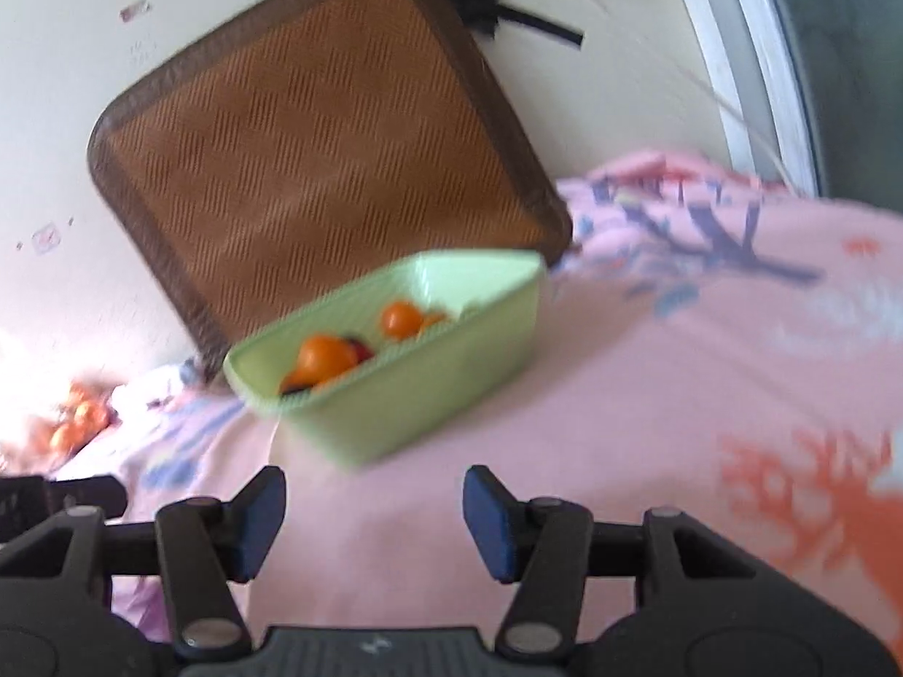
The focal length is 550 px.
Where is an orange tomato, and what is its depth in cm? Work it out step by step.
Pixel: (325, 357)
Edge pixels: (295, 369), (350, 345)
Size in the image = √((350 − 295)² + (369 − 345)²) = 60 px
Physical size ≈ 3.4 cm
Distance from the camera = focal length × physical size / size in the image = 550 × 3.4 / 60 = 31.2 cm
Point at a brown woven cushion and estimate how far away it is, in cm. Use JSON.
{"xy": [341, 130], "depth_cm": 46.5}
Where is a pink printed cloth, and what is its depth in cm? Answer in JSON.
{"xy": [750, 357], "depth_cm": 20.6}
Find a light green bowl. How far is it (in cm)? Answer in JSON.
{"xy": [418, 383], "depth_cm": 25.2}
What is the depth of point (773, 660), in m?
0.041
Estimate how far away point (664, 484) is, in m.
0.172
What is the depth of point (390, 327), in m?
0.384
